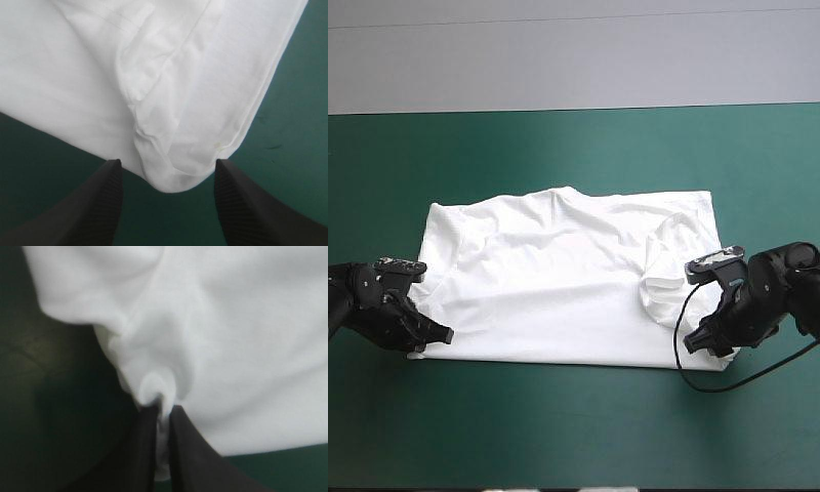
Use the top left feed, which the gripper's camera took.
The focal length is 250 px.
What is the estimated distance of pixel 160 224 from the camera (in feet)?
0.60

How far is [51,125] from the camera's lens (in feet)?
0.55

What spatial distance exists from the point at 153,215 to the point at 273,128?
10.3 cm

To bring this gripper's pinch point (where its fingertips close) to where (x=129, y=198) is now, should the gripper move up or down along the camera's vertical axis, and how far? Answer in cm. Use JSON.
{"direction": "down", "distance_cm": 3.0}

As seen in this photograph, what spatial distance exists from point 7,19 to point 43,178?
106mm

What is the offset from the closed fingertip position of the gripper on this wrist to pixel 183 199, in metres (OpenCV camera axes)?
(0.012, 0.030, 0.055)

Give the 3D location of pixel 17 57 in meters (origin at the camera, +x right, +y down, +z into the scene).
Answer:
(-0.091, -0.034, 0.160)

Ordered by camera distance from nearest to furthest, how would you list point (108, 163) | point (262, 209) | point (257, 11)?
1. point (262, 209)
2. point (108, 163)
3. point (257, 11)

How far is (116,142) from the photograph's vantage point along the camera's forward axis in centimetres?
16.8

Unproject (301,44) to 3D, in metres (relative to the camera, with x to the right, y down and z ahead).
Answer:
(0.083, -0.040, 0.153)

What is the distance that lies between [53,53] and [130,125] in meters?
0.07

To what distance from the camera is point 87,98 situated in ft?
0.54

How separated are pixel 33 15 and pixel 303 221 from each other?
170mm

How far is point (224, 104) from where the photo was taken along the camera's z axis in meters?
0.16

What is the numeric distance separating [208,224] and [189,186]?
0.04m

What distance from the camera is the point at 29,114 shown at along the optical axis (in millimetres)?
166

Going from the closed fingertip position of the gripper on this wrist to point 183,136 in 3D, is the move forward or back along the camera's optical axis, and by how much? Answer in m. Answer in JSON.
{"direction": "forward", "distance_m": 0.044}

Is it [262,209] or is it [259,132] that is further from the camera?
[259,132]

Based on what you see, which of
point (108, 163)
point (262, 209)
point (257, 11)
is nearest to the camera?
point (262, 209)

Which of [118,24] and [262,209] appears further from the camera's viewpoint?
[118,24]

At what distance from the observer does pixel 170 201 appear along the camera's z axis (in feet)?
0.58

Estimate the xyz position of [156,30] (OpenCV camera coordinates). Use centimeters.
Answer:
(-0.4, -4.9, 15.4)

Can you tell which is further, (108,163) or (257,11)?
(257,11)

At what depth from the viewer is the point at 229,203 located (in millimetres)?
98

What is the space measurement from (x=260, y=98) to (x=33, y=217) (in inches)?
7.06

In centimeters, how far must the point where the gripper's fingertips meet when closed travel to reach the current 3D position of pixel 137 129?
4.6

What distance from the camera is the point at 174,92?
0.16 m
